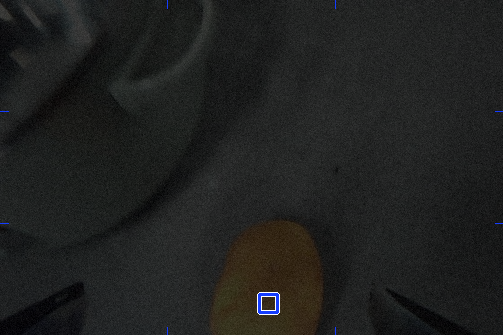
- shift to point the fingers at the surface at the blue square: right 2.0 cm; down 4.4 cm
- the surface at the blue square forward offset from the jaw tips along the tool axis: 6.0 cm
